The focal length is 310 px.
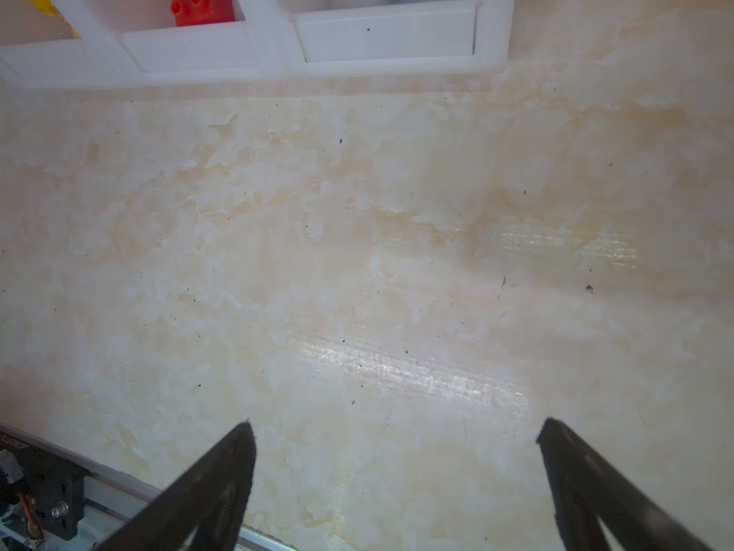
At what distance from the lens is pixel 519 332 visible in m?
0.178

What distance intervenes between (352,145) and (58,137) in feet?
0.931

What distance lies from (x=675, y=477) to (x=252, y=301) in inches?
11.15

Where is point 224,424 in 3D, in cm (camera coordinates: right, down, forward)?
(-11.4, 11.3, 26.9)

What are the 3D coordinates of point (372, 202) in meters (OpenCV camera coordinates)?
(0.005, -0.045, 0.201)

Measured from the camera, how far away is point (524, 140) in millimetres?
165

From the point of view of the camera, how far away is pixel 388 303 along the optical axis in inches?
8.10

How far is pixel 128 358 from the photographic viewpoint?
300 mm

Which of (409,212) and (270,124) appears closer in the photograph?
(409,212)

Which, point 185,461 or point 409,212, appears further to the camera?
point 185,461

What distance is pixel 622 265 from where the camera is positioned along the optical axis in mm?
155

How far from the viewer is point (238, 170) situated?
0.236m

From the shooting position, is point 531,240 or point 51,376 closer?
point 531,240

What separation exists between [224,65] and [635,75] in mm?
228

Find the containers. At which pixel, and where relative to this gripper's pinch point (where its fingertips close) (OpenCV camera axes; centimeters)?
(238, 51), offset (-8.0, -16.6, 8.3)

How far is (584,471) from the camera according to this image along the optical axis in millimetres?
71

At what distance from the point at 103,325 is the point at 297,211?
0.732 feet

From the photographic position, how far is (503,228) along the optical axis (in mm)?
175
